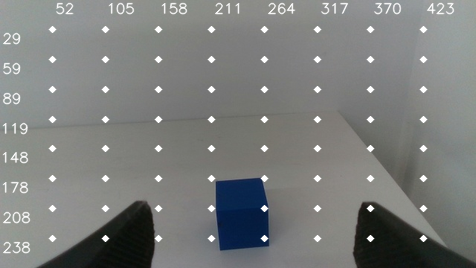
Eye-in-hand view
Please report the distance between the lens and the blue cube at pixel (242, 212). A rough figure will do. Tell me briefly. The distance from the camera to the blue cube at pixel (242, 212) is 31 cm.
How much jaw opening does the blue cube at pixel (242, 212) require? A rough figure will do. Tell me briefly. The breadth of the blue cube at pixel (242, 212) is about 5 cm.
